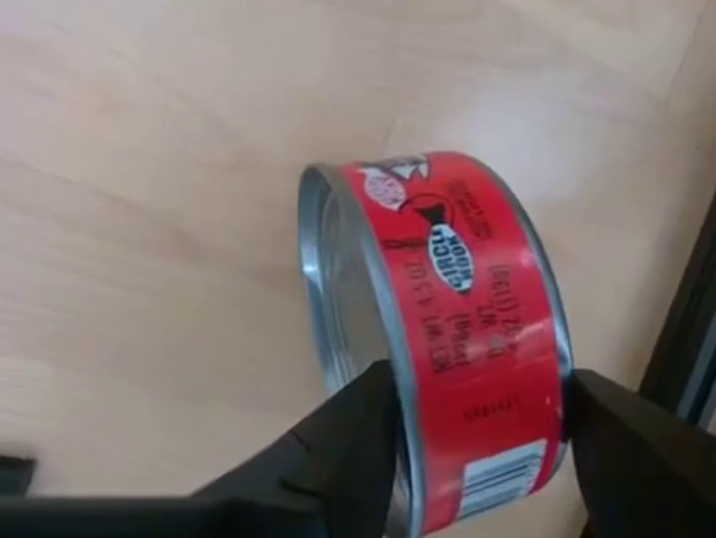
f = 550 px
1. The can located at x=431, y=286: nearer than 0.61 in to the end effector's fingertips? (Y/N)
N
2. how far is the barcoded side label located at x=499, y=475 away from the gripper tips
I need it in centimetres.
1.8
